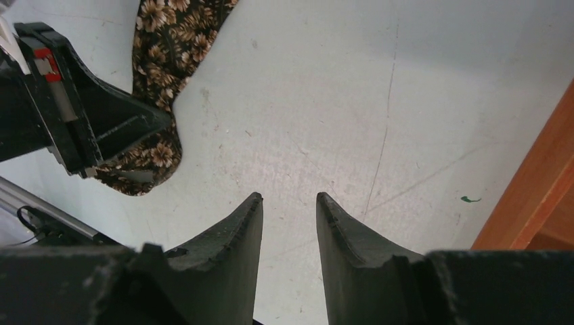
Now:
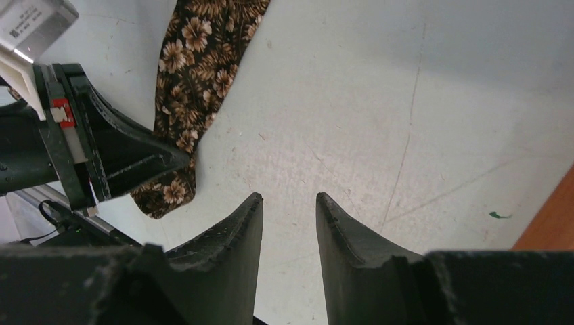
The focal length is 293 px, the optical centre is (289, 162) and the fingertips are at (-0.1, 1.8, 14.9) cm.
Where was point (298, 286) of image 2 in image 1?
[285, 279]
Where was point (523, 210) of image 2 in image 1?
[490, 193]
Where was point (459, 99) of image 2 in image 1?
[431, 92]
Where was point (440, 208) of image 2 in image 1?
[417, 195]
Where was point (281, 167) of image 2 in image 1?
[267, 162]
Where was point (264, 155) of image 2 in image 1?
[250, 151]
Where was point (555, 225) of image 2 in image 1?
[516, 203]
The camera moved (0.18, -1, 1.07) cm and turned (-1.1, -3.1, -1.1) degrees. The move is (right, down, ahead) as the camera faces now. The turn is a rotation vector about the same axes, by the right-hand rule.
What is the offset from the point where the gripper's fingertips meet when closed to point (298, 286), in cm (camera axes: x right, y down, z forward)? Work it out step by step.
Match in image 1: (285, 279)
Lens distortion: small
Corrected for the turn = (285, 279) rotated by (1.1, 3.1, 1.1) degrees = (299, 273)
Disparity in y = 273 - 286 = -13 px
Pixels from centre = 273 - 162 = 111 px
Depth = (focal length * move down - pixels from centre * move ahead) / disparity = (293 * (-1) - 111 * 1.07) / (-13) = (-293 - 118.77) / (-13) = -411.77 / (-13) = 31.7 cm
Right of the camera = (x - centre x) * depth / focal length = (298 - 289) * 31.7 / 293 = 1.0 cm
Down from the camera = (y - centre y) * depth / focal length = (286 - 162) * 31.7 / 293 = 13.4 cm
Offset = (right, down, depth) - fingertips = (1.0, 13.4, 31.7) - (-0.1, 1.8, 14.9) = (1.1, 11.6, 16.8) cm
Would closing now pinch that exact spot? no
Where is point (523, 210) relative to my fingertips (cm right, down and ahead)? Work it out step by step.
Match in image 1: (490, 193)
Lens distortion: small
Corrected for the turn = (490, 193) rotated by (1.1, 3.1, 1.1) degrees = (513, 193)
Disparity in y = 193 - 210 = -17 px
Pixels from centre = 193 - 162 = 31 px
Depth = (focal length * move down - pixels from centre * move ahead) / disparity = (293 * (-1) - 31 * 1.07) / (-17) = (-293 - 33.17) / (-17) = -326.17 / (-17) = 19.2 cm
Right of the camera: about 15.6 cm
Down from the camera: about 3.2 cm
Offset = (right, down, depth) - fingertips = (15.6, 3.2, 19.2) - (-0.1, 1.8, 14.9) = (15.7, 1.4, 4.3) cm
Would closing now pinch that exact spot? no
